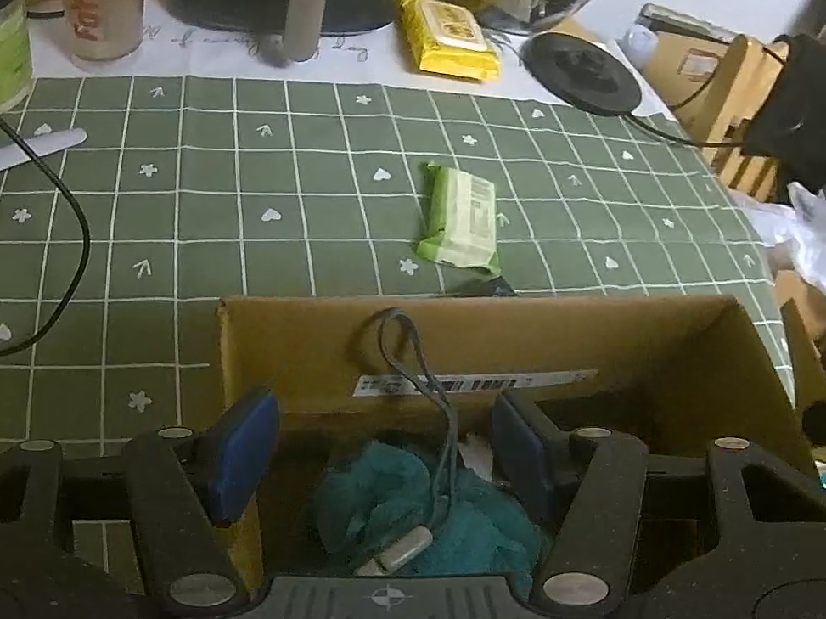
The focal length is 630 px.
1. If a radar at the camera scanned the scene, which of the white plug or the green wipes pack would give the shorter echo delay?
the white plug
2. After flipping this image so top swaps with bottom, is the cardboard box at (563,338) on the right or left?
right
